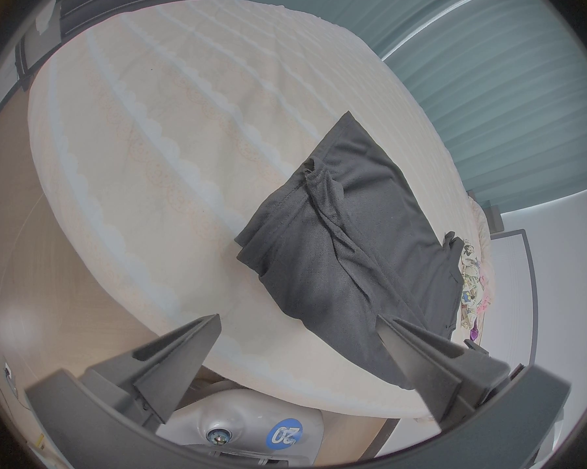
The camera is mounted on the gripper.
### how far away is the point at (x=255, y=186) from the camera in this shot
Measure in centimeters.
14.7 cm

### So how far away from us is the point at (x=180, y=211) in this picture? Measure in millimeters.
113 mm

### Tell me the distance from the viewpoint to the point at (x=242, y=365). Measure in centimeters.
11.1 cm

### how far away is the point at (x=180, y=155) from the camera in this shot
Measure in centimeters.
11.8 cm

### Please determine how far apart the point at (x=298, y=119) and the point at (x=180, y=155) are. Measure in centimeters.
14.8 cm

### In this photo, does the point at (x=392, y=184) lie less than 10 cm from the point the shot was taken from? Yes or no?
no

